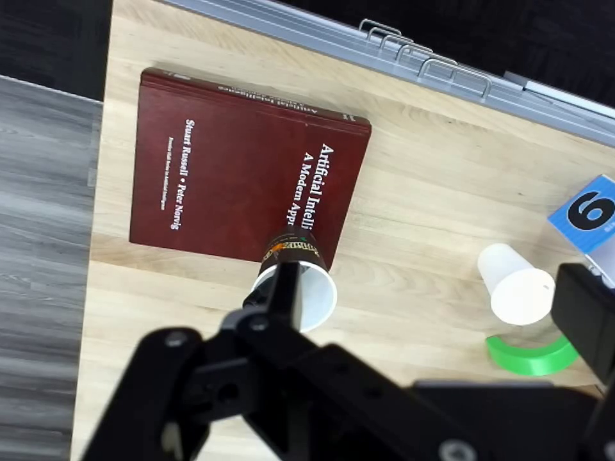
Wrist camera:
What is the distance between the camera and the spot at <93, 286> (centimetres)?
roughly 63.5 cm

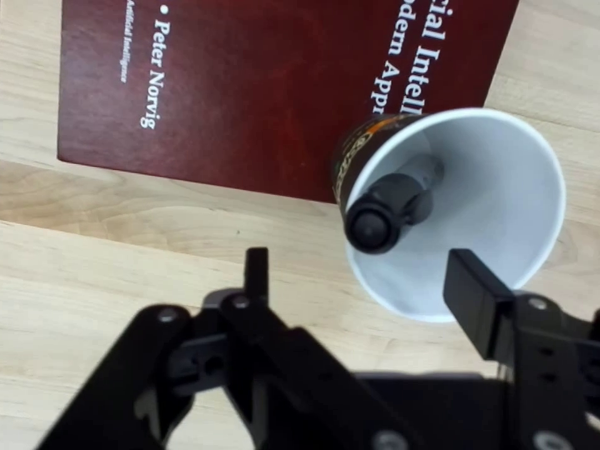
What is the distance between the camera and the spot at <56, 178> (centimetres)?
roughly 29.7 cm

